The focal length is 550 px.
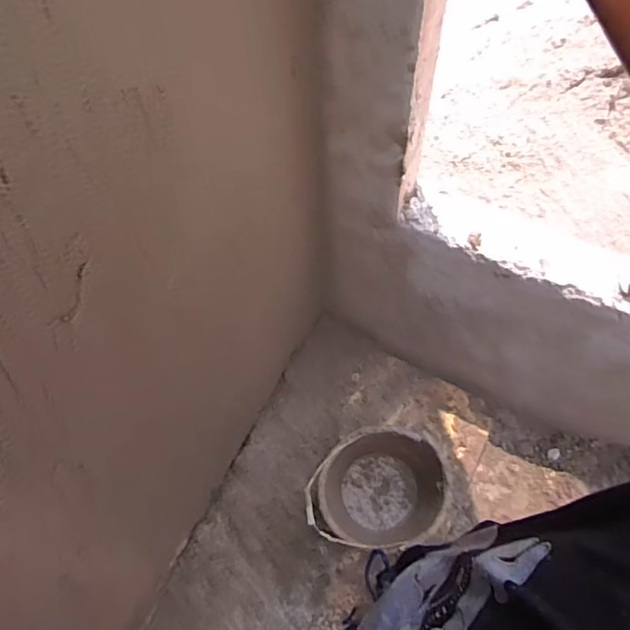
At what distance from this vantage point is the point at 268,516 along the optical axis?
128.4 centimetres

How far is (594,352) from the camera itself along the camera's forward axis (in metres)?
1.079

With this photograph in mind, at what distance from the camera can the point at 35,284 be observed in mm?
510

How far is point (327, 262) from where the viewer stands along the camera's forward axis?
3.907 ft

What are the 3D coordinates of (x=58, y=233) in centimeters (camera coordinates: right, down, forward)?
(-23.8, -7.6, 51.0)

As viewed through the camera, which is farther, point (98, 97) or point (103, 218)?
point (103, 218)

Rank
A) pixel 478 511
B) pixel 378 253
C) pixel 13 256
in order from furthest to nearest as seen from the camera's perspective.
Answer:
1. pixel 478 511
2. pixel 378 253
3. pixel 13 256

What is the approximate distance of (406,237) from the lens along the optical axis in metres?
1.059

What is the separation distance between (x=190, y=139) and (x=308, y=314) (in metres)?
0.729

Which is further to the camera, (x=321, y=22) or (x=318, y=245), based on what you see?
(x=318, y=245)

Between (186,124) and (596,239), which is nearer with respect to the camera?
(186,124)

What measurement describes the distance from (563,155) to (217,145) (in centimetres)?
96.0

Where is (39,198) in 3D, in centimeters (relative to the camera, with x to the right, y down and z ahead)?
(-23.7, -10.0, 47.5)

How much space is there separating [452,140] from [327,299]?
54.9 centimetres

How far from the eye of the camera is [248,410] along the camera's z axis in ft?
4.341

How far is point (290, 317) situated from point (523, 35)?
3.071ft

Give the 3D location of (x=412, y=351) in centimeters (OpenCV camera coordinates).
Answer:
(24.5, 9.2, 138.0)

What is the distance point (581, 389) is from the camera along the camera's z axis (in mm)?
1233

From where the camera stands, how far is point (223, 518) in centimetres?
127.7

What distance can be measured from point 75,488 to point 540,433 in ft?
3.649

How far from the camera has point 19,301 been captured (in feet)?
1.645

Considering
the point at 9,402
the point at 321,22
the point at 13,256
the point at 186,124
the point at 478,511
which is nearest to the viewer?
the point at 13,256

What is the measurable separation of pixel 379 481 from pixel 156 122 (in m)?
1.005
